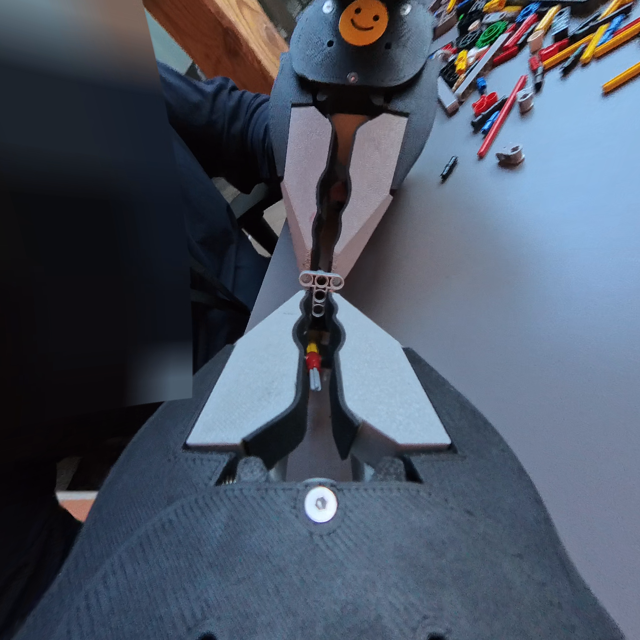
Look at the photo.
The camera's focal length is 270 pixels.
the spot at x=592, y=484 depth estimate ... 9 centimeters
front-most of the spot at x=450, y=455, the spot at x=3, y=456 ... the spot at x=450, y=455
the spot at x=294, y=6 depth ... 349 centimeters
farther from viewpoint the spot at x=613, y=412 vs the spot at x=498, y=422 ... the spot at x=498, y=422
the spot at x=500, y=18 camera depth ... 22 centimeters
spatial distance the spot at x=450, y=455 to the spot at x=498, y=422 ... 8 centimeters
